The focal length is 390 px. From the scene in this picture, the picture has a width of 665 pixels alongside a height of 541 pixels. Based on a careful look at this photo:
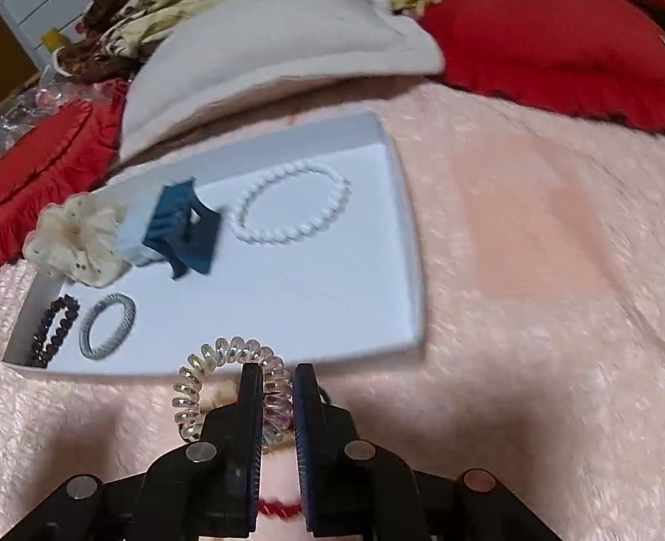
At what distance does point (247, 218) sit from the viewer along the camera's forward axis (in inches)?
11.92

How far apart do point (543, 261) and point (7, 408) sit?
0.44 metres

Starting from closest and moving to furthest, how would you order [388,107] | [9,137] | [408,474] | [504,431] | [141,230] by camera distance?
[408,474], [504,431], [141,230], [388,107], [9,137]

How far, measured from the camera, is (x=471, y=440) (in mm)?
167

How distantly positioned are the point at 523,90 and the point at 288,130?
22.7 cm

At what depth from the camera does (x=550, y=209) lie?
0.23 metres

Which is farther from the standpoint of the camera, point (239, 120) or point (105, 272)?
point (239, 120)

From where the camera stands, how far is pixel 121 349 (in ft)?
0.83

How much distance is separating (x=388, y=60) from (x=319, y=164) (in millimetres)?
129

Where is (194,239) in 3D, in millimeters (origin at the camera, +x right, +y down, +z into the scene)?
(-102, -23, 274)

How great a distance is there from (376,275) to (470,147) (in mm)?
136

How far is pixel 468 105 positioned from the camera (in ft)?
1.01

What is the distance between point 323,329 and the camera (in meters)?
0.23

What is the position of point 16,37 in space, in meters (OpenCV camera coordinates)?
(-1.015, -0.815, 0.792)

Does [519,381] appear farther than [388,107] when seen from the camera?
No

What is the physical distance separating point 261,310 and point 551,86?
327mm

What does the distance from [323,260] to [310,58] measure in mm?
217

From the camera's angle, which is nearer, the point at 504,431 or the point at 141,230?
the point at 504,431

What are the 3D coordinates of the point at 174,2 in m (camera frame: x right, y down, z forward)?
(-0.345, -0.648, 0.702)

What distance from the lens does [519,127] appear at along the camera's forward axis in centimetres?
28.2

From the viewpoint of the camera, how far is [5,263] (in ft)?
1.29

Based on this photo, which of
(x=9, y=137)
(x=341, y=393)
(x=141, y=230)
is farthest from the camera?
(x=9, y=137)

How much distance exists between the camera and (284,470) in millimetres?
180
